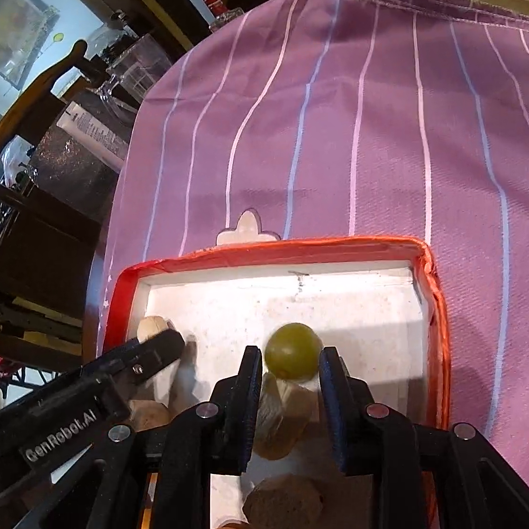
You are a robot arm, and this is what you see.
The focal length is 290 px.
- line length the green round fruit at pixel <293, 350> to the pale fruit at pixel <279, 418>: 3.1 centimeters
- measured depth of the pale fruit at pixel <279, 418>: 11.1 centimeters
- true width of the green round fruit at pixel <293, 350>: 2.2 centimeters
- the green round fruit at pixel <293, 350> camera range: 11.2 centimeters
